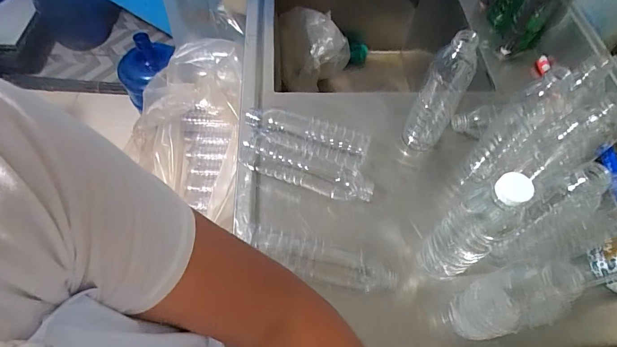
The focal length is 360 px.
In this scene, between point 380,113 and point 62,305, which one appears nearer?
point 62,305

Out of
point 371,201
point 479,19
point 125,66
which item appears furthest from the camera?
point 125,66

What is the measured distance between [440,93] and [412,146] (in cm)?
12.2

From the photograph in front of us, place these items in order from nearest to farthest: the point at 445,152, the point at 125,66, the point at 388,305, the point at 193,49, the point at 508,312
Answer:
the point at 508,312, the point at 388,305, the point at 445,152, the point at 193,49, the point at 125,66

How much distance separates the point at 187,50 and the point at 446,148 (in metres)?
0.871

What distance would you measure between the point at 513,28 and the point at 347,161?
46.1 cm

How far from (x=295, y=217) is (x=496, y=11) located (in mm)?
637

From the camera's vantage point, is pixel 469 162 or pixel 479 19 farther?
pixel 479 19

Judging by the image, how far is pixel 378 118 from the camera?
67.1 centimetres

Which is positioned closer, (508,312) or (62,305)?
(62,305)

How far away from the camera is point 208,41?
1.121 meters

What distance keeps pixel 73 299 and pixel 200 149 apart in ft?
3.463

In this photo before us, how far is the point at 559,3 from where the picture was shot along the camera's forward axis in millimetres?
693

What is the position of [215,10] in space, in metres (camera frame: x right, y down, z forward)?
(-0.370, -0.647, 1.421)

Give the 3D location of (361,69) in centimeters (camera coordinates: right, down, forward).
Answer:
(17.2, -34.0, 117.5)

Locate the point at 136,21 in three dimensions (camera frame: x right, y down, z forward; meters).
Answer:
(-1.005, -0.887, 2.093)

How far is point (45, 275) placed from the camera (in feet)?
0.524

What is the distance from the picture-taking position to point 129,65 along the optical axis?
1430mm

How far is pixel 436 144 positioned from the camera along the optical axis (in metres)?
0.614

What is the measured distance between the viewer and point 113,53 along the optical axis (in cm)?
188.8

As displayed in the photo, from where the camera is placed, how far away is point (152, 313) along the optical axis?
225 millimetres

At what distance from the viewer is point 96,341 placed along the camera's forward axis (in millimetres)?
180

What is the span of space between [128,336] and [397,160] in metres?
0.482
